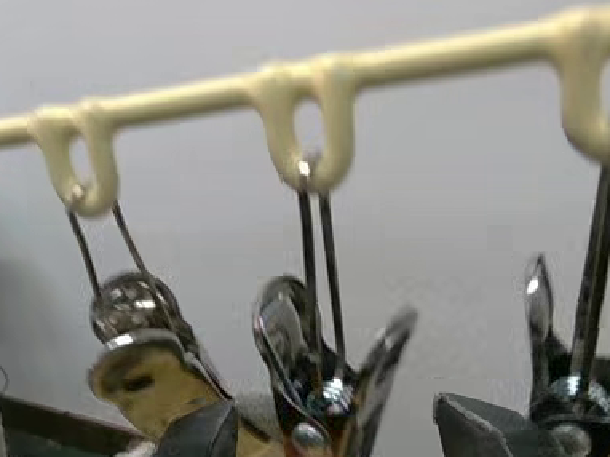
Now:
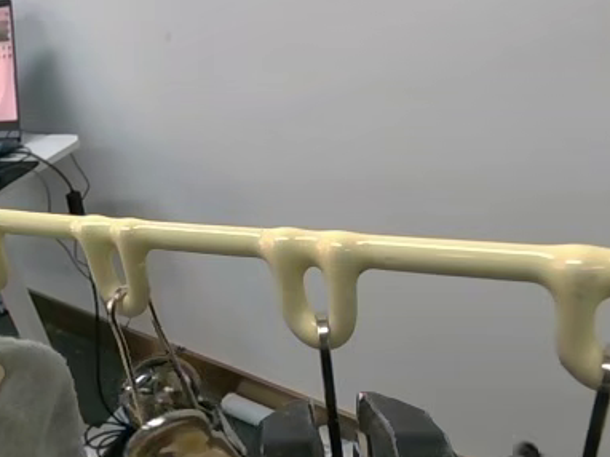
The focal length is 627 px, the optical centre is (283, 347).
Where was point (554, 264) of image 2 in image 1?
moved
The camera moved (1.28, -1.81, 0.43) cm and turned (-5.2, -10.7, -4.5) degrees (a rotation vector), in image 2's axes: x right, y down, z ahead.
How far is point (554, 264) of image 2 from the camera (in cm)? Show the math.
Match in image 1: it moved, so can't triangulate
Depth ≈ 10.3 cm
